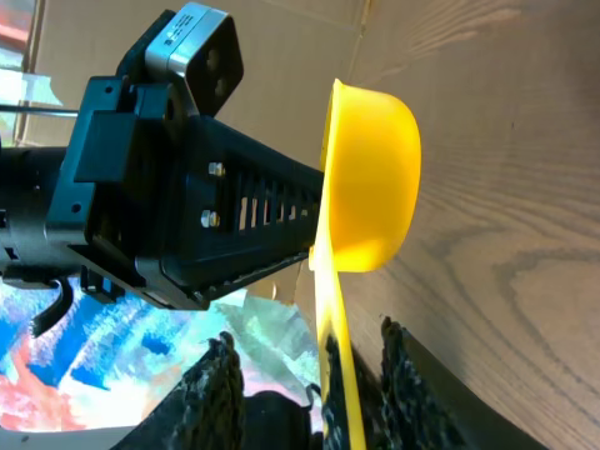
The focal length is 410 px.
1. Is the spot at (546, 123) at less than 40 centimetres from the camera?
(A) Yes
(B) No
A
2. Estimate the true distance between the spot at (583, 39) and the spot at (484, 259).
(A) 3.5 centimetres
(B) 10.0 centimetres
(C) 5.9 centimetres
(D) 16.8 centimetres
D
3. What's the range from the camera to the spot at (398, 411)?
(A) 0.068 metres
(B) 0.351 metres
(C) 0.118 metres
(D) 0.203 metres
A
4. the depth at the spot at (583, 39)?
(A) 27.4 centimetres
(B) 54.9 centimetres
A
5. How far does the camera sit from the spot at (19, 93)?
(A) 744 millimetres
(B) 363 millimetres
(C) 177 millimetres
A
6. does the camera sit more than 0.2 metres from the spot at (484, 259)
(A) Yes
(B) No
A
